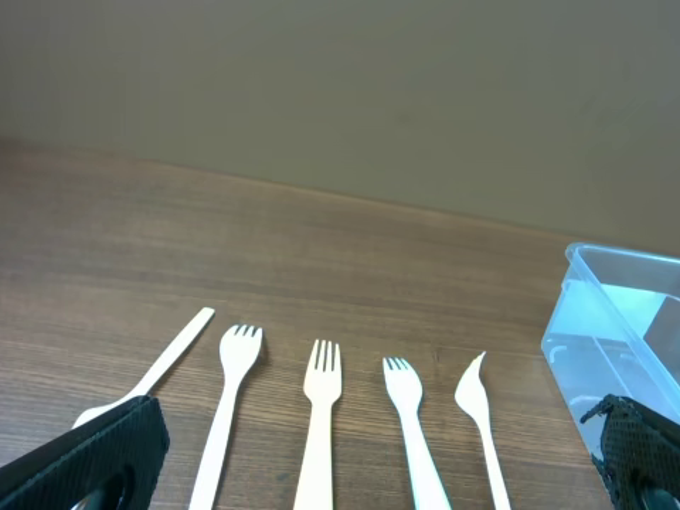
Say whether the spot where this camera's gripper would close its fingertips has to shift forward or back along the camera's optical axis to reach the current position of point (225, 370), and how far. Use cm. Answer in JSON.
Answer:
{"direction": "forward", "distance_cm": 22.5}

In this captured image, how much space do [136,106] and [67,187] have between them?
13.5 cm

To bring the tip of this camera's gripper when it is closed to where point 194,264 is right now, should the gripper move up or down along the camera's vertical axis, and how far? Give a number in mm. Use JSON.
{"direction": "up", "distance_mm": 26}

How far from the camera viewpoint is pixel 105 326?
35.2 cm

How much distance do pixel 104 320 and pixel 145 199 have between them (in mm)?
210

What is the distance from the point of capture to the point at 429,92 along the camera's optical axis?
0.544 meters

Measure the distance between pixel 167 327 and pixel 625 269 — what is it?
0.367 metres

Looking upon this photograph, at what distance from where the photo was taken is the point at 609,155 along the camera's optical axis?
0.557 metres

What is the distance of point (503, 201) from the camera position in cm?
60.7

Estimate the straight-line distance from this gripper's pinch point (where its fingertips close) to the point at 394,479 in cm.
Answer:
20.5

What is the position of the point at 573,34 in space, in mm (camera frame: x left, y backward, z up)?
(-262, -491, 249)

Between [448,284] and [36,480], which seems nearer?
[36,480]

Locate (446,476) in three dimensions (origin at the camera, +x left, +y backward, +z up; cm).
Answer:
(-6.6, -27.7, -13.7)

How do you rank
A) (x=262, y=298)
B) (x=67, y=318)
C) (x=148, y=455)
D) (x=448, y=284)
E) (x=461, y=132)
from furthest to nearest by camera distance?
(x=461, y=132), (x=448, y=284), (x=262, y=298), (x=67, y=318), (x=148, y=455)

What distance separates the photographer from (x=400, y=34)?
515 mm

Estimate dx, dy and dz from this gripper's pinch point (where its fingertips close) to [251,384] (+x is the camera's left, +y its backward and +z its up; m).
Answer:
(0.068, -0.226, -0.055)

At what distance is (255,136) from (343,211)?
0.483ft

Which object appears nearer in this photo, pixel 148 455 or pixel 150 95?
pixel 148 455

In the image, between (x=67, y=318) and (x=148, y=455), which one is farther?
(x=67, y=318)

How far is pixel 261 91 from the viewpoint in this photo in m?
0.566

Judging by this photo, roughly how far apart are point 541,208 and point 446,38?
258mm

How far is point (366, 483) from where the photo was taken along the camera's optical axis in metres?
0.267

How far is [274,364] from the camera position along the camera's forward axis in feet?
1.118

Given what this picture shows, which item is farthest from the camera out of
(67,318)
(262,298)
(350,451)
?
(262,298)

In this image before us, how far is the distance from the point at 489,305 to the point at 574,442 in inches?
6.31

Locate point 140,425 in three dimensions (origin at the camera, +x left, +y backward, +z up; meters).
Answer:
(0.037, -0.091, -0.032)

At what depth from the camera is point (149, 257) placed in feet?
1.428
